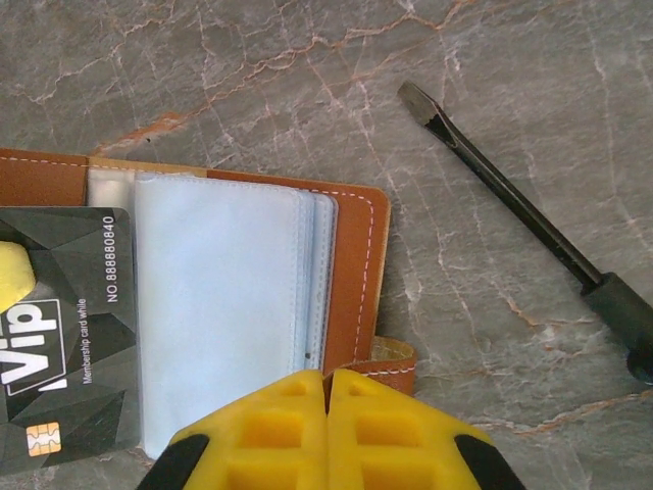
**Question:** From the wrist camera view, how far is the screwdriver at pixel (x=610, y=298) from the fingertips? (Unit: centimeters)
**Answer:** 6.5 centimetres

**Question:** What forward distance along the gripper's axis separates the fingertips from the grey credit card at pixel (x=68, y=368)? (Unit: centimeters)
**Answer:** 2.3 centimetres

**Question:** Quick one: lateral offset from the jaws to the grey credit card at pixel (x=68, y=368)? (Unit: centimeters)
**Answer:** left 8.0 centimetres

